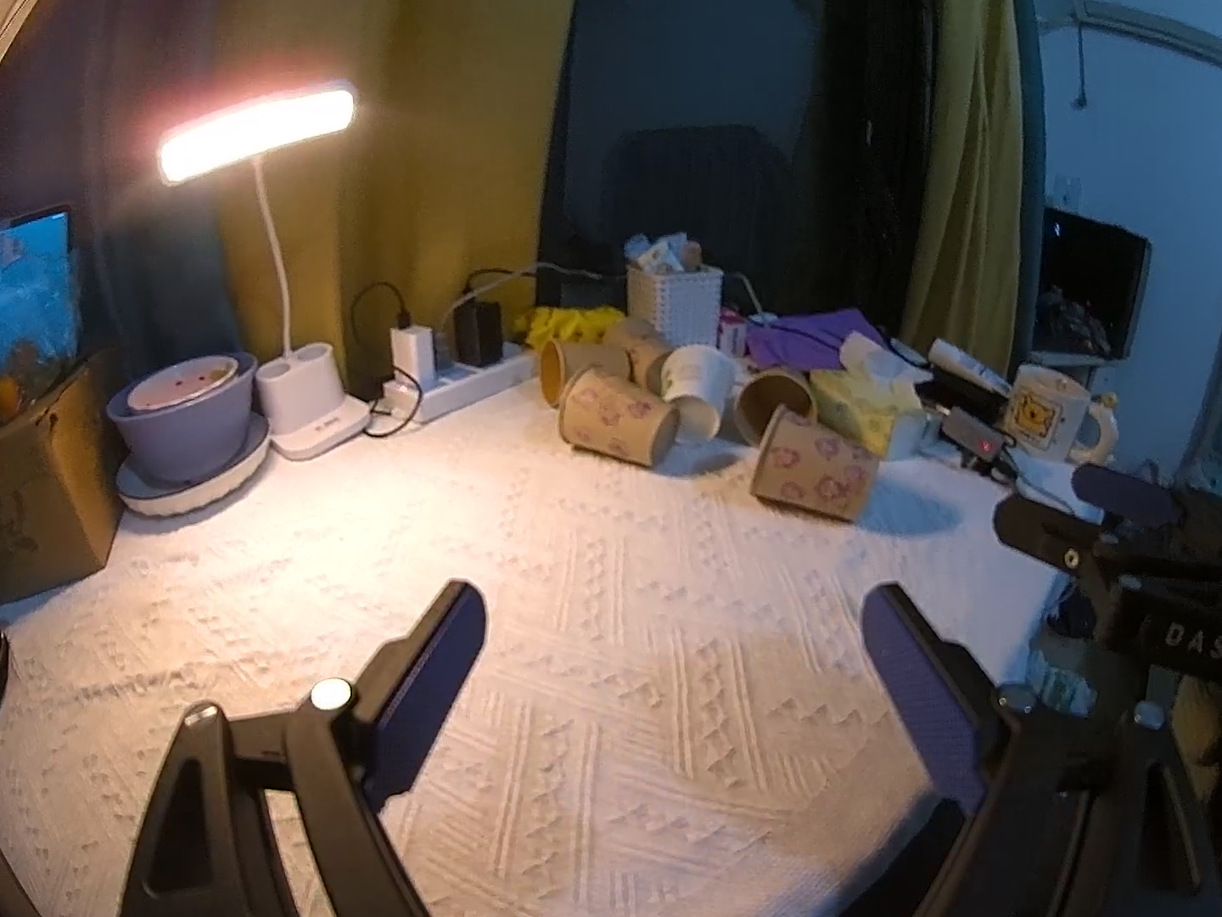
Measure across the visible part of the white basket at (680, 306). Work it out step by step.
Physical size ≈ 11.8 cm
Opposite edges: (628, 307), (720, 307)
Size in pixels = 720 − 628 = 92 px
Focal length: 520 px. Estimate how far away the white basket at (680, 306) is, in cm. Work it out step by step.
Depth = focal length × physical size / size in pixels = 520 × 11.8 / 92 = 66.7 cm
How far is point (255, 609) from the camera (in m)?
0.235
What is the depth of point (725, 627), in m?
0.282
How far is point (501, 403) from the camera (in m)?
0.529
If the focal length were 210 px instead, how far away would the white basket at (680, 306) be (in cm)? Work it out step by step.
Depth = focal length × physical size / size in pixels = 210 × 11.8 / 92 = 26.9 cm
